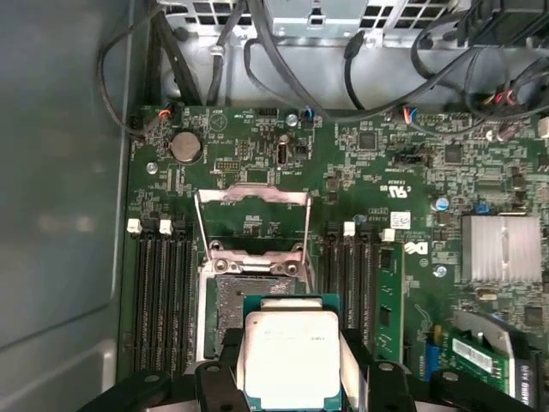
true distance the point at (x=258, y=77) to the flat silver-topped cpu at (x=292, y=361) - 0.192 meters
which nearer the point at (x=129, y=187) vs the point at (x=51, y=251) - the point at (x=51, y=251)
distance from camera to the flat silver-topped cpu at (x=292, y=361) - 0.154 meters
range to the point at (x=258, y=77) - 0.249 meters
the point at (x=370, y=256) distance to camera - 0.220 meters
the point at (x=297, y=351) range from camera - 0.154 meters
